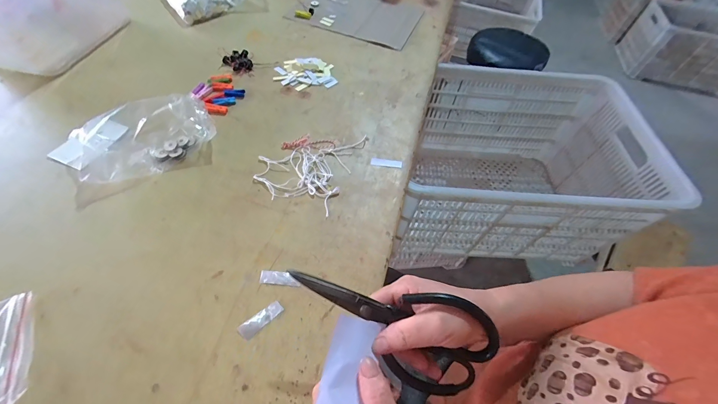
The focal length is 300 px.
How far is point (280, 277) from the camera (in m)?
0.344
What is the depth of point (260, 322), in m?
0.319
